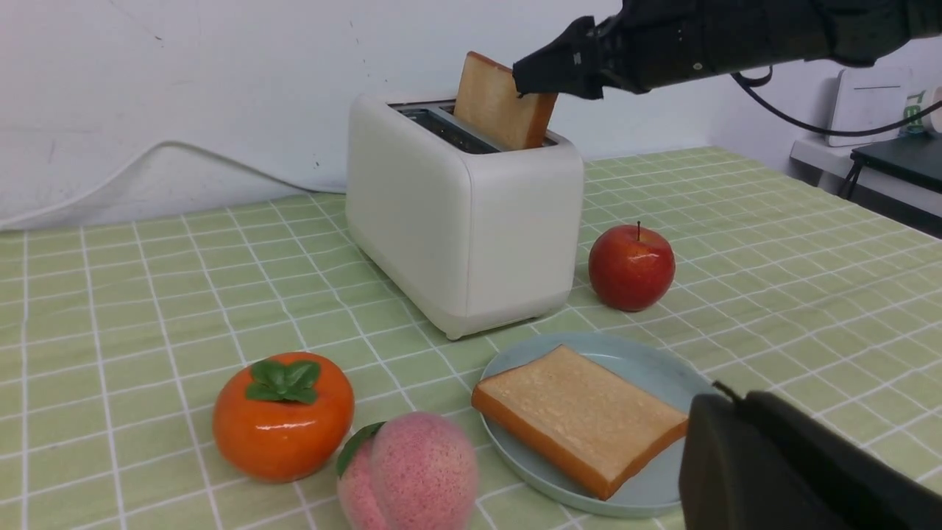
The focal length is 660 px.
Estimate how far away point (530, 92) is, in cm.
51.3
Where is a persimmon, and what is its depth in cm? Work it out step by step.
Pixel: (282, 413)
Endpoints: (239, 469), (327, 359)
Size in pixels = sqrt((327 - 239)^2 + (469 - 359)^2) = 141 px
Real size ≈ 8.5 cm
Distance = focal length * real size / size in pixels = 660 * 8.5 / 141 = 39.8 cm
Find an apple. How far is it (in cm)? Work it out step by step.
Pixel: (633, 266)
Endpoints: (599, 298), (661, 236)
Size in pixels = sqrt((661 - 599)^2 + (298 - 236)^2) = 88 px
Real size ≈ 8.2 cm
Distance = focal length * real size / size in pixels = 660 * 8.2 / 88 = 61.5 cm
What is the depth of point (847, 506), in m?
0.085
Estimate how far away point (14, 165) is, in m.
0.663
